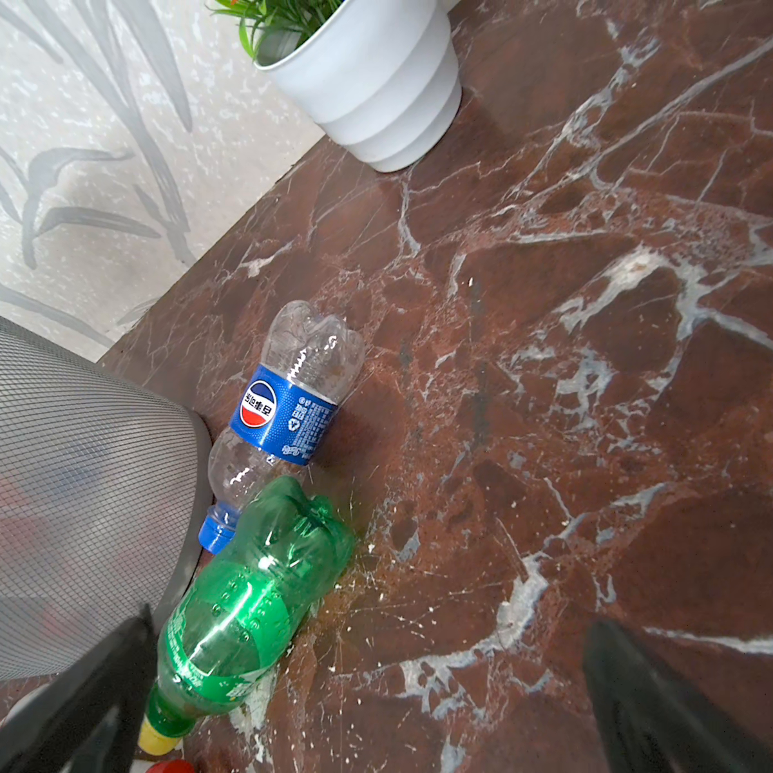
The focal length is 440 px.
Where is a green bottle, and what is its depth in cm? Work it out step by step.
Pixel: (227, 634)
Edges: (188, 592), (280, 655)
Span in the image = sqrt((280 - 188)^2 + (655 - 592)^2) = 112 px
Actual span ≈ 5.8 cm
Depth = focal length * actual span / span in the image = 440 * 5.8 / 112 = 22.8 cm
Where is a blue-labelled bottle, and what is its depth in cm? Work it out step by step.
Pixel: (312, 355)
Edges: (233, 414), (312, 454)
Span in the image = sqrt((312 - 233)^2 + (454 - 414)^2) = 89 px
Actual span ≈ 5.4 cm
Depth = focal length * actual span / span in the image = 440 * 5.4 / 89 = 26.7 cm
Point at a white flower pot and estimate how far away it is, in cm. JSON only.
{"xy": [373, 78], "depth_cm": 27.8}
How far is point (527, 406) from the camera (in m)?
0.217
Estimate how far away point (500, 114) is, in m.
0.304
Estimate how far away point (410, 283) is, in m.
0.300
